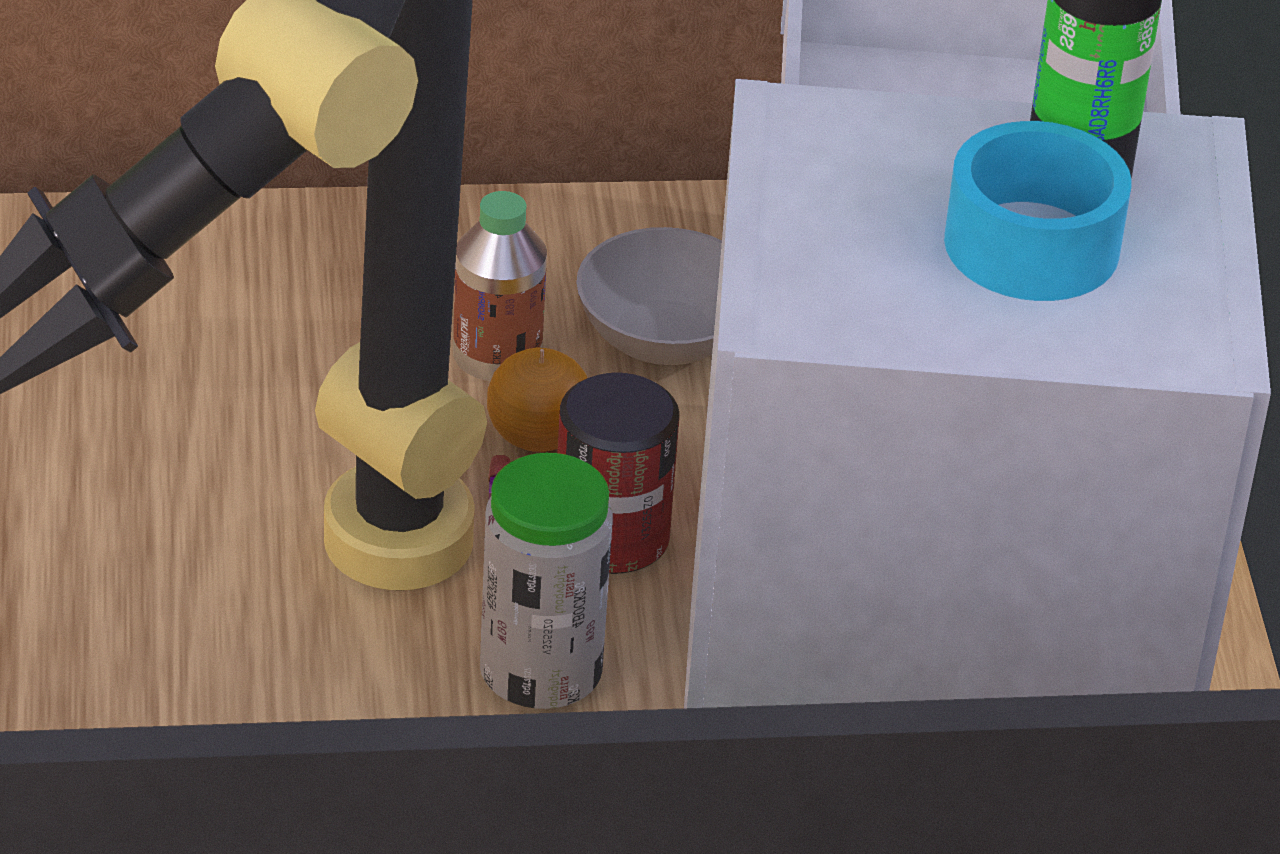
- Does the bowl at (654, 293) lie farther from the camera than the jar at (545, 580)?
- Yes.
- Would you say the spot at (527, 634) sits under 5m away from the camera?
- Yes.
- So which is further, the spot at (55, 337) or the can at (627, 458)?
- The can at (627, 458).
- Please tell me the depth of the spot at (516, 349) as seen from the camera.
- About 2.62m.
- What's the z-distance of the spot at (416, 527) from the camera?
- About 2.47m.
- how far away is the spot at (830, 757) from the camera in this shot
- About 1.79m.
